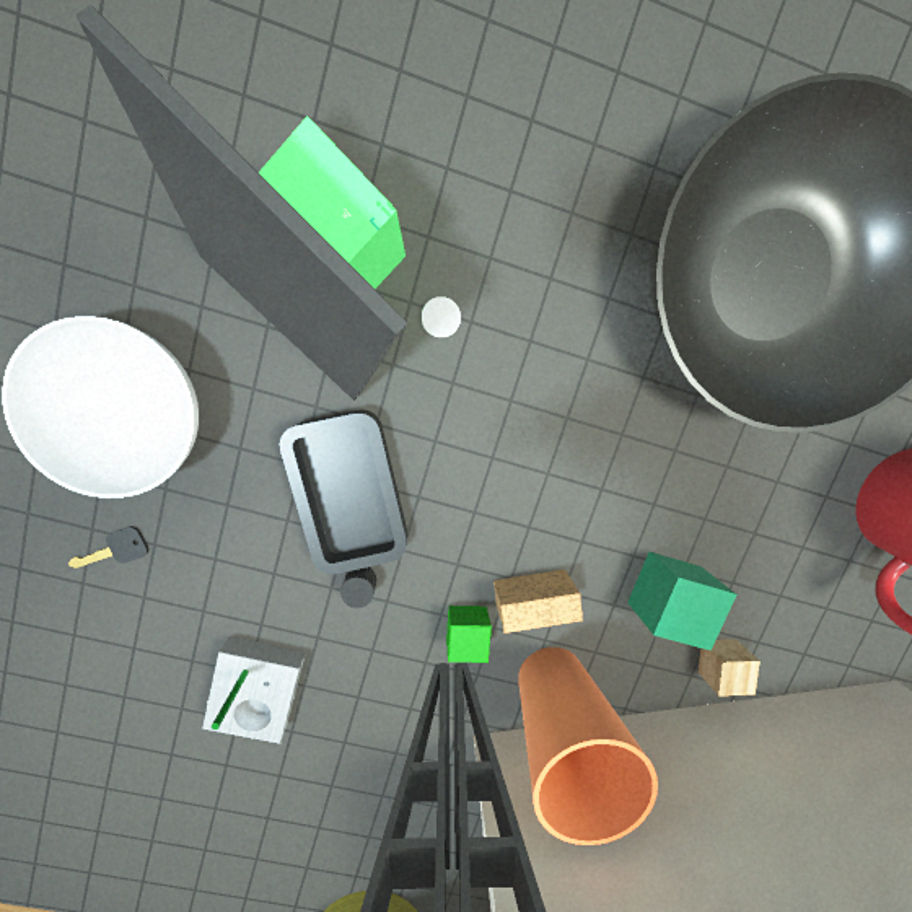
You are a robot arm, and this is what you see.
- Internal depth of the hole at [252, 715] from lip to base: 1.6cm
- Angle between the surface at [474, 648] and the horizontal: 0°
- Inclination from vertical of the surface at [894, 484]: 5°
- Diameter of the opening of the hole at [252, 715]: 2.6cm
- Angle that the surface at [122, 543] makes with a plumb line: 90°
